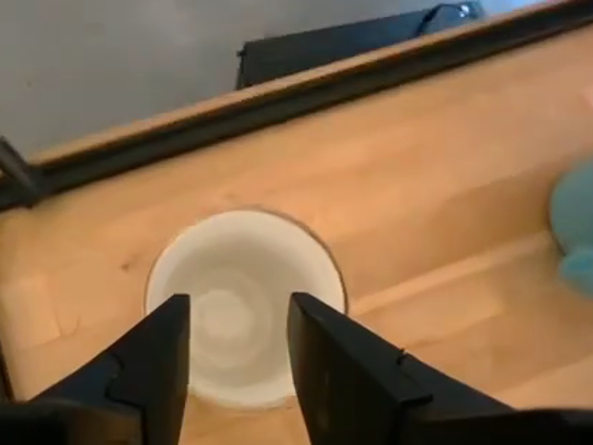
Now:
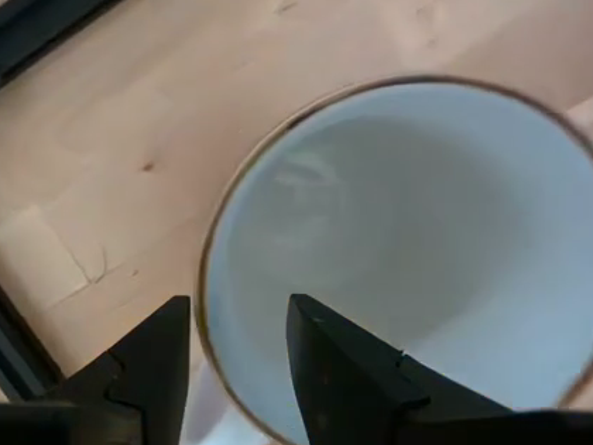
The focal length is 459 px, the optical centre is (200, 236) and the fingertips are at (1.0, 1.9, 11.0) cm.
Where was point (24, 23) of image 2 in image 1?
[78, 166]
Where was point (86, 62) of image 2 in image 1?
[106, 196]
